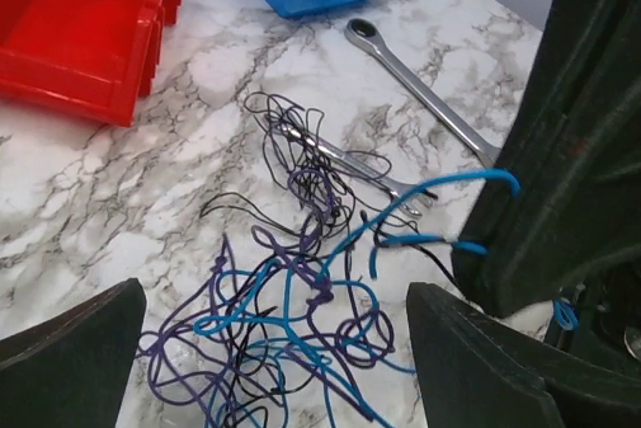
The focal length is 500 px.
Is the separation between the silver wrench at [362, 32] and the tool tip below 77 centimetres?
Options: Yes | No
Yes

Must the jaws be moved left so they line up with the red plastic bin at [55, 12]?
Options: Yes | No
Yes

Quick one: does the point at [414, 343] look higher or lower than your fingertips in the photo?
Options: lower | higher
lower

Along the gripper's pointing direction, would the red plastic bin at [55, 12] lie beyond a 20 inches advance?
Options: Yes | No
No

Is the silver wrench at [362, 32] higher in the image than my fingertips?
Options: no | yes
yes

